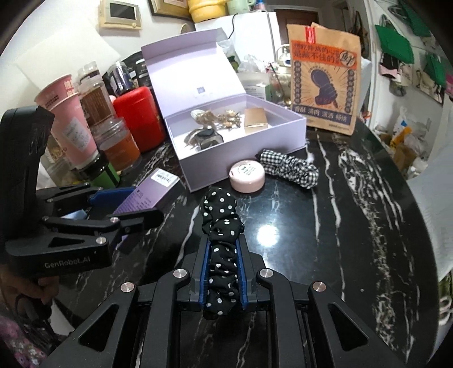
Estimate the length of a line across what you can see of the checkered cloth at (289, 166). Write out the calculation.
Physical size ≈ 3.2 cm
Endpoints: (285, 178), (293, 156)
Apparent size = sqrt((293 - 285)^2 + (178 - 156)^2) = 23 px
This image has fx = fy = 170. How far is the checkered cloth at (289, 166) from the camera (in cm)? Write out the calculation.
Distance from the camera = focal length * physical size / apparent size = 170 * 3.2 / 23 = 23.7 cm
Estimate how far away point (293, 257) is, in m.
0.164
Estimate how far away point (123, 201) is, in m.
0.168
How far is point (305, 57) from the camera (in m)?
0.240
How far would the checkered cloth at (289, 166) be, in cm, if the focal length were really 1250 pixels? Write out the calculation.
Distance from the camera = focal length * physical size / apparent size = 1250 * 3.2 / 23 = 173.9 cm
